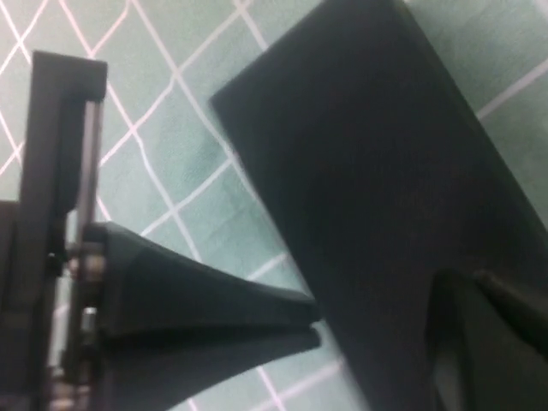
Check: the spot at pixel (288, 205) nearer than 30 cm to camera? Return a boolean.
true
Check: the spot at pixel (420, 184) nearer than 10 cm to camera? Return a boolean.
false
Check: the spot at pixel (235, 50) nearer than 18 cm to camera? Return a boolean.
false
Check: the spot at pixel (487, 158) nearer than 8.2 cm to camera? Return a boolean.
false
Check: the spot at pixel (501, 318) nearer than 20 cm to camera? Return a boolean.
true
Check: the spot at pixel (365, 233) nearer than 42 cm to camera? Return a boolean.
true
